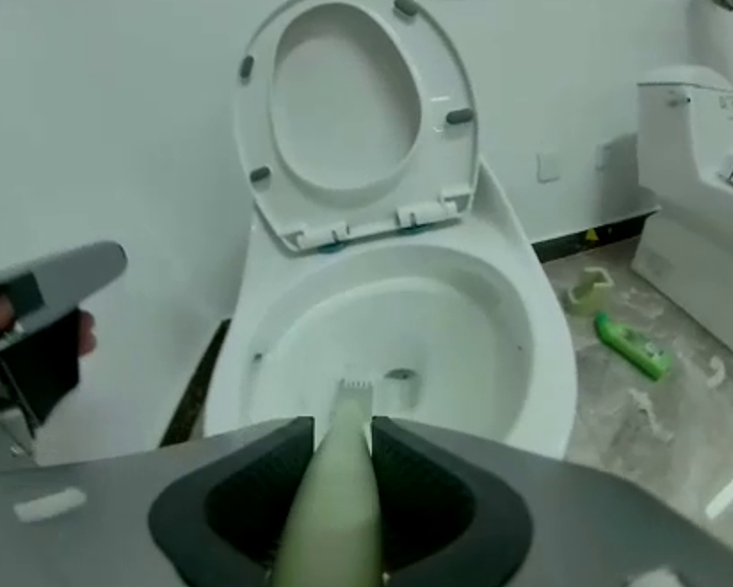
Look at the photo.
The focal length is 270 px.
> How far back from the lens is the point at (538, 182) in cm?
From the lens, the point at (538, 182) is about 69.9 cm away.
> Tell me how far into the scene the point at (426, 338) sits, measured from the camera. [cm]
The distance from the camera to the point at (426, 338) is 41.0 cm.
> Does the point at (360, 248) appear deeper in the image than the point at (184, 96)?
Nope
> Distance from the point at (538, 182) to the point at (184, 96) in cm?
The distance separating the point at (184, 96) and the point at (538, 182) is roughly 101.6 cm.
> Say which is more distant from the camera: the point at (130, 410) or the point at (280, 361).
Of the point at (130, 410) and the point at (280, 361), the more remote from the camera is the point at (130, 410).
